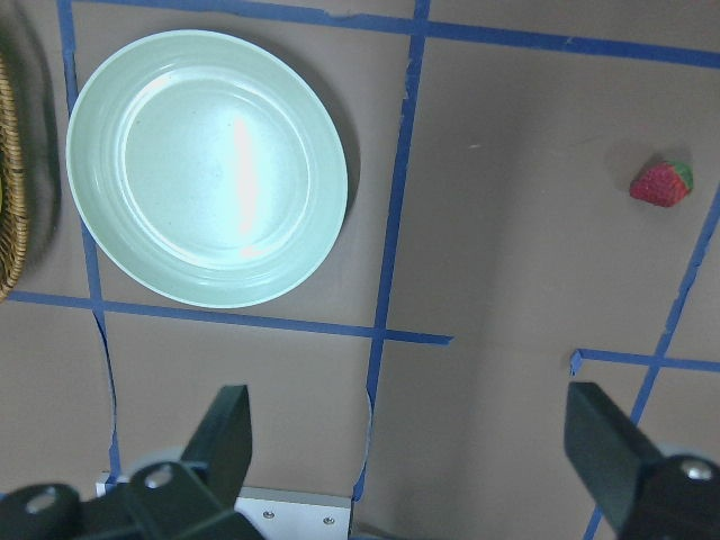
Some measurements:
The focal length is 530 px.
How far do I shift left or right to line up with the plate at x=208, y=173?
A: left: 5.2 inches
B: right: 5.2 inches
A
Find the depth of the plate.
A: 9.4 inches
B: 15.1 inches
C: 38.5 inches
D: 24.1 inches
B
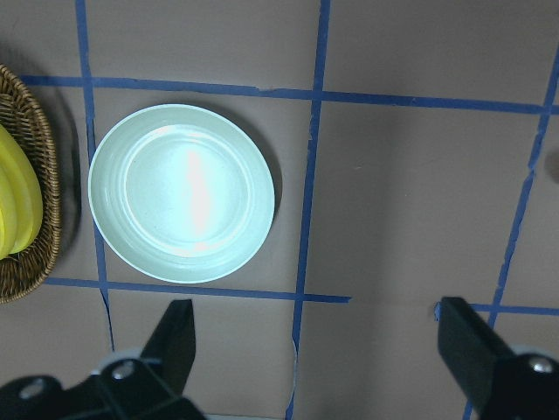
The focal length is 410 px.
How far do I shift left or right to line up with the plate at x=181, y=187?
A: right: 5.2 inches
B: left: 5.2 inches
B
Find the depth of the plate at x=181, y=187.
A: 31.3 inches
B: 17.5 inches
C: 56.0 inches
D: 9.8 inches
B
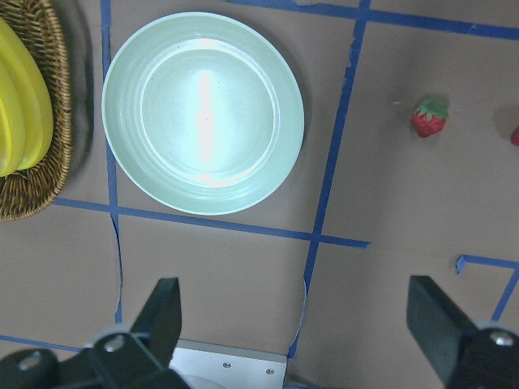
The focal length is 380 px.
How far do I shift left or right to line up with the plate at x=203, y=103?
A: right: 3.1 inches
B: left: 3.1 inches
B
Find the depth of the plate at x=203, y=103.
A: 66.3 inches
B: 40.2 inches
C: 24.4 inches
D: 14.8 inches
D
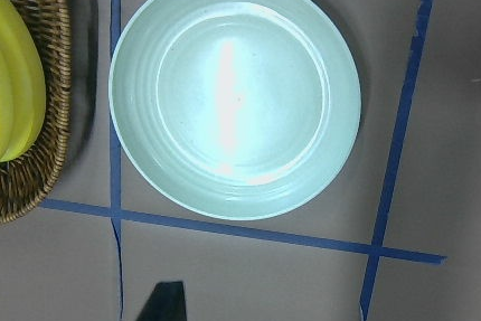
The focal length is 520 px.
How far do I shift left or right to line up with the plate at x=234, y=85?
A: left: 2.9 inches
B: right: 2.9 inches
A
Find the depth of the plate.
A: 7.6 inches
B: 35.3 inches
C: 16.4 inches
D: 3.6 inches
C
